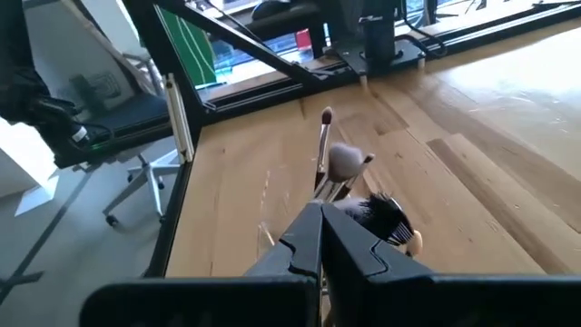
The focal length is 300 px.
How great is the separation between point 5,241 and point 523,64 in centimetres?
298.8

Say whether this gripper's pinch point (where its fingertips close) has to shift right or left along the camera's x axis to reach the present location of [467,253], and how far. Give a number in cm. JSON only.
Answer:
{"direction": "right", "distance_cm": 13.0}

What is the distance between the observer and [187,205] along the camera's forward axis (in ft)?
1.263

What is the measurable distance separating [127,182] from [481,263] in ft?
8.361

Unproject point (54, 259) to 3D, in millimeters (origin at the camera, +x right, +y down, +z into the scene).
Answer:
(-1478, 575, 1791)

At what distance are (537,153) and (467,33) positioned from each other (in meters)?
0.374

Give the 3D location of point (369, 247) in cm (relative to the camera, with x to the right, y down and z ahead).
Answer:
(1.8, 2.0, 7.1)

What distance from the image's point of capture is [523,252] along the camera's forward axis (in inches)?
8.98

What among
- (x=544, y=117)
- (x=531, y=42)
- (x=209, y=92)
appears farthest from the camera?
(x=209, y=92)

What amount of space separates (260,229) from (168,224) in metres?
0.128

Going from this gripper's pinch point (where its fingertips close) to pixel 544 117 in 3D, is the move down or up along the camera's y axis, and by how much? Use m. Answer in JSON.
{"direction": "up", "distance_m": 0.075}

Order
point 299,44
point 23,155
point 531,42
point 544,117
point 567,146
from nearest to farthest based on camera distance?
point 567,146
point 544,117
point 531,42
point 299,44
point 23,155

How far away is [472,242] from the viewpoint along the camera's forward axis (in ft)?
0.807

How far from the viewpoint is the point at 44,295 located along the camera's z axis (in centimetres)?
157.9

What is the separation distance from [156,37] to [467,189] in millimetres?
489

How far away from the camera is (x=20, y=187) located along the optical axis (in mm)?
2585

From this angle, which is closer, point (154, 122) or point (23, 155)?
point (154, 122)

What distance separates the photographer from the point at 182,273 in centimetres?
29.9

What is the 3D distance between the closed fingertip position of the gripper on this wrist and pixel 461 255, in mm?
188

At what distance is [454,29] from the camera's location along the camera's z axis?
581 mm

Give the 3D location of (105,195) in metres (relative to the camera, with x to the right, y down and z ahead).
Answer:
(-1.453, 0.230, 2.239)

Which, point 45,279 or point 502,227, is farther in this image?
point 45,279

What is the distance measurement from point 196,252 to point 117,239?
1819mm

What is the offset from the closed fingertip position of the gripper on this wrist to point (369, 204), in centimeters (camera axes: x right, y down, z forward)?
(2.3, 0.0, 2.7)

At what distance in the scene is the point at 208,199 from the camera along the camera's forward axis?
38.3cm

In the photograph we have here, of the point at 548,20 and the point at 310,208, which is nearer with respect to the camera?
the point at 310,208

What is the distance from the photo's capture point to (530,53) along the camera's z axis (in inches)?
18.55
